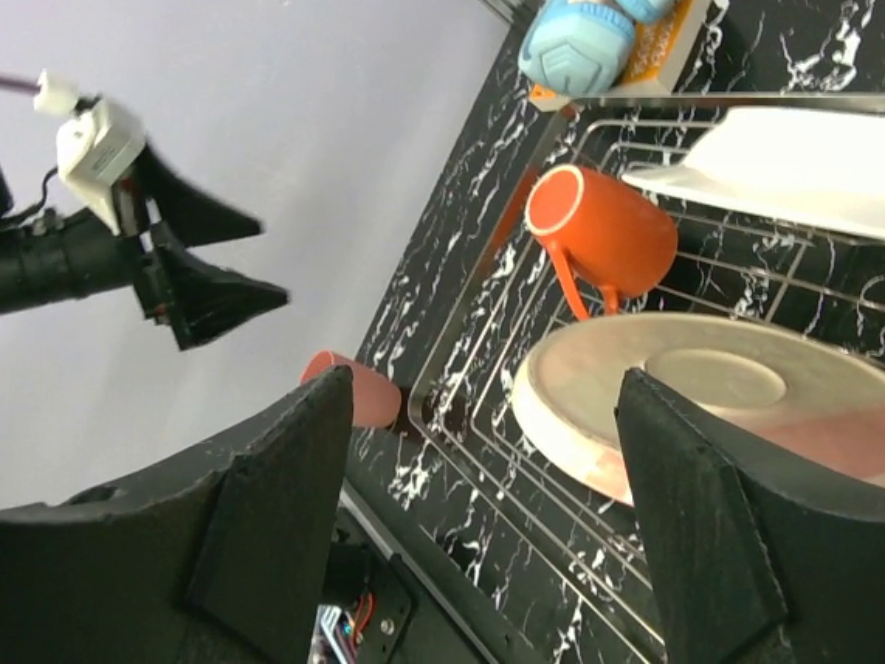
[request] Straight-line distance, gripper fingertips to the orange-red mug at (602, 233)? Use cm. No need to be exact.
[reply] Around 31 cm, I'd say.
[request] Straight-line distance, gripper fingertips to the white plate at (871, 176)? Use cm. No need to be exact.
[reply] Around 18 cm, I'd say.
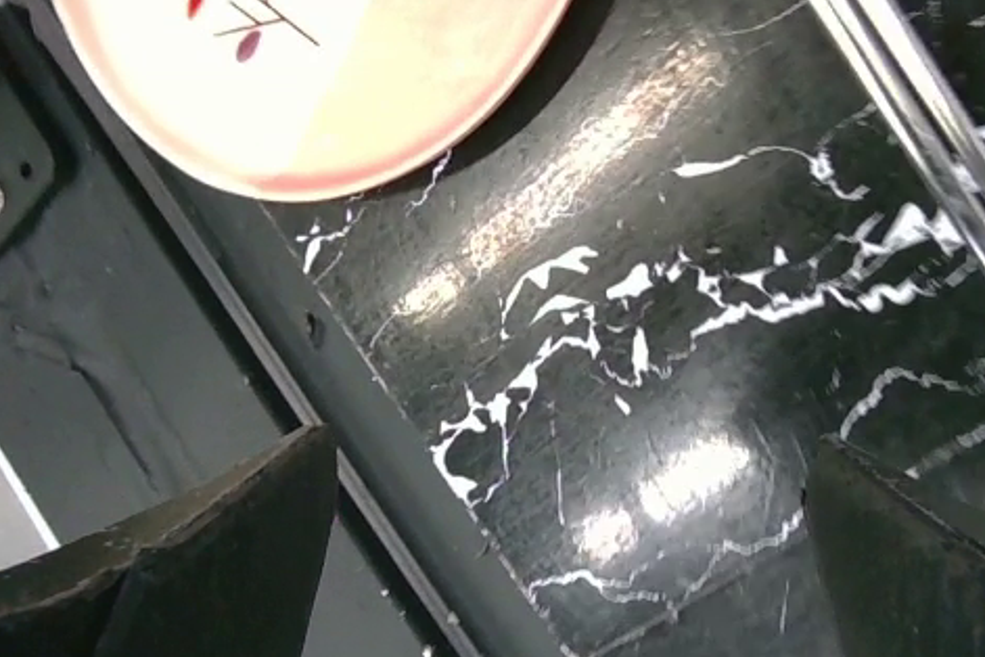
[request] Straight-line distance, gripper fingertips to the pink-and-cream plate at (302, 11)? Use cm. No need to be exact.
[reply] Around 18 cm, I'd say.
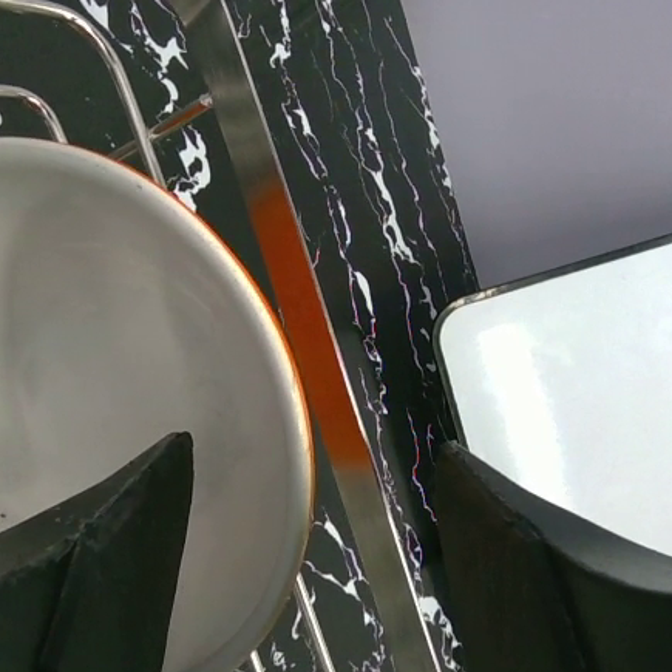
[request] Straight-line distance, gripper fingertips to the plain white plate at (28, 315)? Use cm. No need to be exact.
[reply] Around 7 cm, I'd say.
